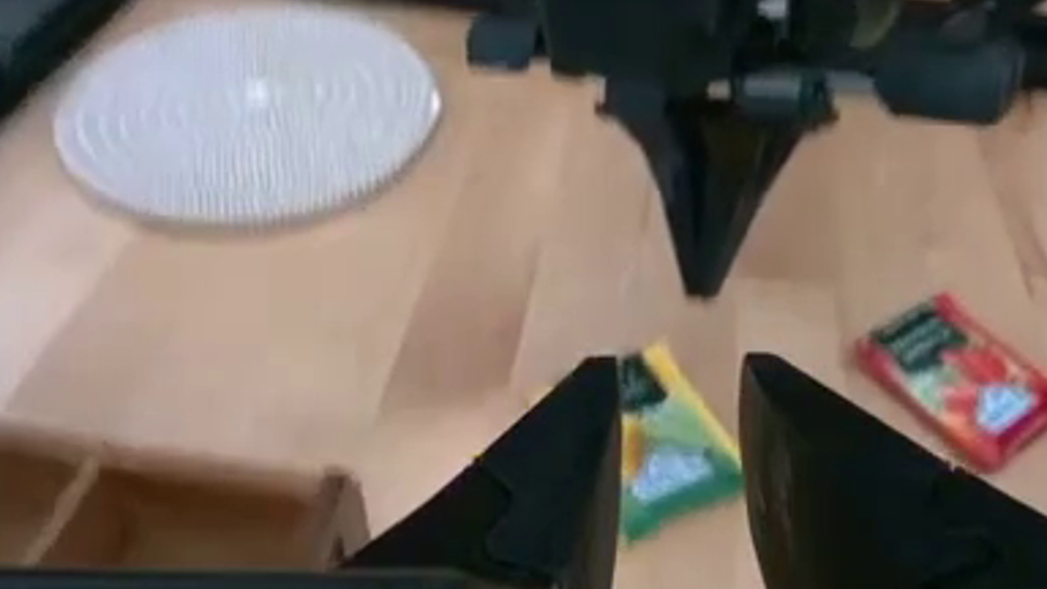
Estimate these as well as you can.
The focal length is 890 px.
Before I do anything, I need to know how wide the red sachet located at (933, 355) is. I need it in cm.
7.5cm
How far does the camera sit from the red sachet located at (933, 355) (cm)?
38.6cm
